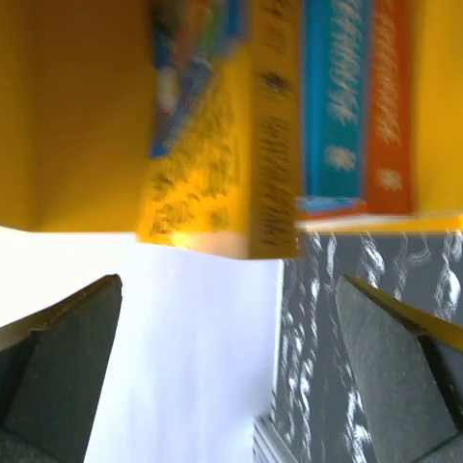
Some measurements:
Is the orange book @ (388, 173) sitting left or right of the fingertips? Right, judging by the image.
Ignoring left-right and up-down, how far ahead of the fingers along the gripper's pointing direction is the orange book @ (388, 173) (cm)? A rough figure will do. 2 cm in the pointing direction.
